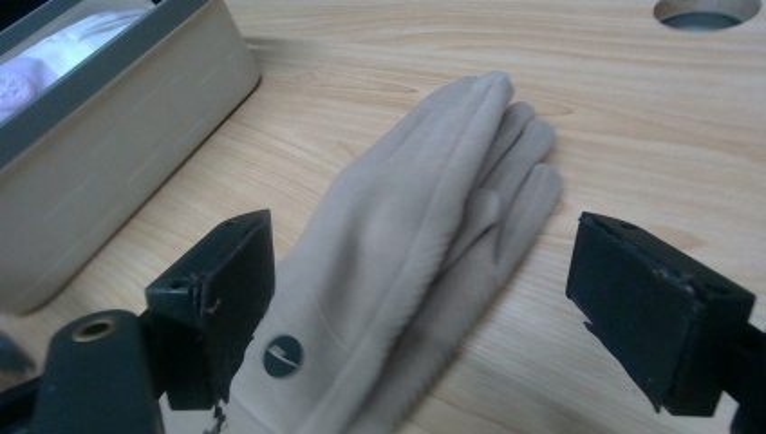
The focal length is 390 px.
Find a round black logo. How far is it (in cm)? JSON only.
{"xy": [282, 355], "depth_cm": 14.4}
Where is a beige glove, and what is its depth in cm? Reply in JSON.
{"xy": [360, 266], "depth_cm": 16.1}
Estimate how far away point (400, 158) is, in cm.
18.4
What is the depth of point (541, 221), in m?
0.175
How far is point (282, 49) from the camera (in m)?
0.353
